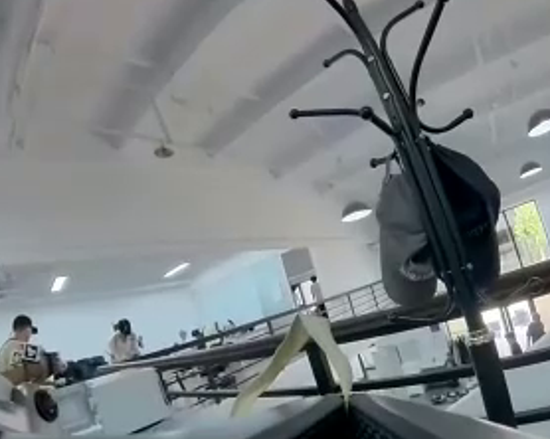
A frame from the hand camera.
Taking depth into account, the spot at (x=232, y=200) and the spot at (x=363, y=84) are 2.68 meters apart.
Out of the spot at (x=232, y=200) and the spot at (x=442, y=186), the one further from the camera is the spot at (x=232, y=200).
The spot at (x=153, y=68) and the spot at (x=363, y=84) differ in depth, and the closer of them is the spot at (x=153, y=68).
The range from the camera to the spot at (x=149, y=18) is 2.38 meters.
